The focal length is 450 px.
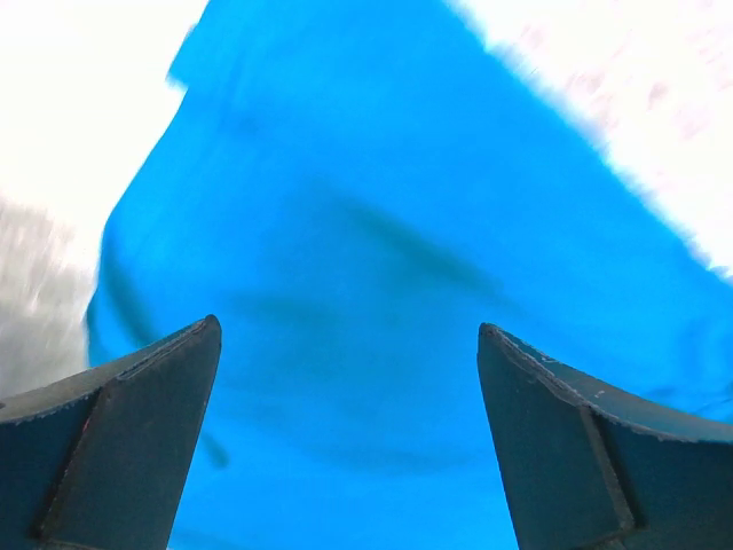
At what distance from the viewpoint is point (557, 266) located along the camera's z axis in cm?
27.7

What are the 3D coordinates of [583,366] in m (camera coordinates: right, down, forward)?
(0.149, 0.060, 0.304)

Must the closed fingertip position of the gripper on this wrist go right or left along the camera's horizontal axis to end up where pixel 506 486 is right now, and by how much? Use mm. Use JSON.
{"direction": "right", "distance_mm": 44}

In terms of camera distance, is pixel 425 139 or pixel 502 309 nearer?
pixel 425 139

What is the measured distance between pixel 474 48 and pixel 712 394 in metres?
0.328

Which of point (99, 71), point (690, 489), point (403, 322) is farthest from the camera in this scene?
point (403, 322)

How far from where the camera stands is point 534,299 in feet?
0.910

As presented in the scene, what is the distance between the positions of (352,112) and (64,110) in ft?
0.416

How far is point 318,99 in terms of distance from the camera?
0.217 m

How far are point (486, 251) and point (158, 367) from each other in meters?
0.198

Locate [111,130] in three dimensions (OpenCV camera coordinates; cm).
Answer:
(-11.2, -6.5, 19.6)

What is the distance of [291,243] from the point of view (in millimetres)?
229

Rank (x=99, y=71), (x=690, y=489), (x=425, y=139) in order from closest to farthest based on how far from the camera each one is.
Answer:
(x=690, y=489) < (x=99, y=71) < (x=425, y=139)

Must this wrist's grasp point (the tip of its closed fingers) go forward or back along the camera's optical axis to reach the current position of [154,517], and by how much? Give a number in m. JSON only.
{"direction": "back", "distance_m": 0.045}

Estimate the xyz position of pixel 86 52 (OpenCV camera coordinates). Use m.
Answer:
(-0.117, -0.095, 0.187)

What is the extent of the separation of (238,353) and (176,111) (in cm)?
12.0

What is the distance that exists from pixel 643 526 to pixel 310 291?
0.189 metres

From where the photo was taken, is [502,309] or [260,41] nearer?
[260,41]

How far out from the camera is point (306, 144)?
220 mm

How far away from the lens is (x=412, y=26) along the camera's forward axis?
0.725 ft

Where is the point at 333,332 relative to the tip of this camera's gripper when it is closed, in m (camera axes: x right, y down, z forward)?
(-0.011, 0.012, 0.097)

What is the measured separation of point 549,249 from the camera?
0.894 feet

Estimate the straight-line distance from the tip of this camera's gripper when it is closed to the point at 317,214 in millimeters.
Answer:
96

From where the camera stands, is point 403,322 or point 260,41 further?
point 403,322

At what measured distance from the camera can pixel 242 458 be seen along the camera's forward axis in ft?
0.809

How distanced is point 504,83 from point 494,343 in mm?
171

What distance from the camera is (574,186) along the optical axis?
26.7 cm
